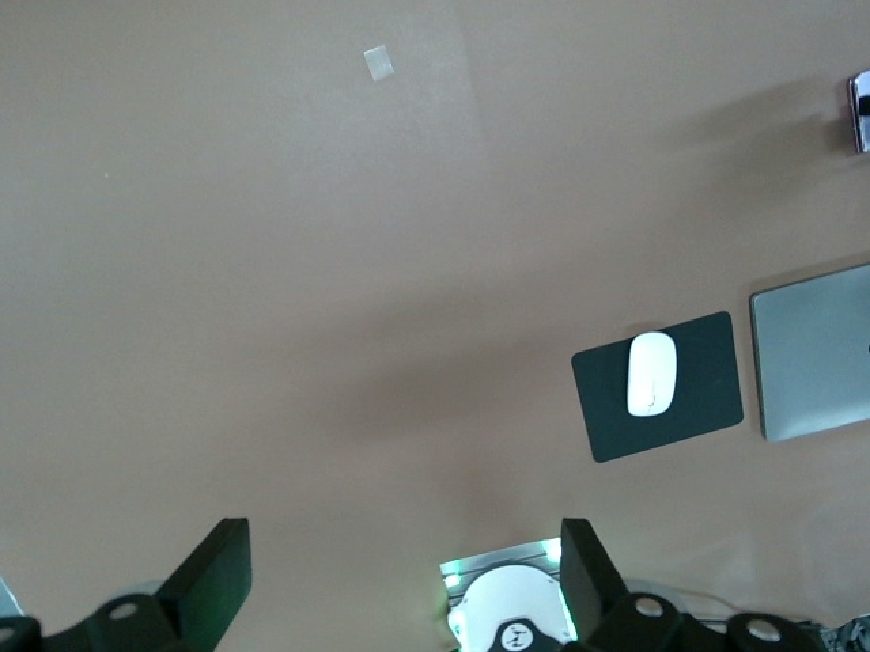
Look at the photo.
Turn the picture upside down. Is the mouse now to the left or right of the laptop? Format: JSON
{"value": "right"}
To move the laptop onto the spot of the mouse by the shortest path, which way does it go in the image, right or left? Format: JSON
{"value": "left"}
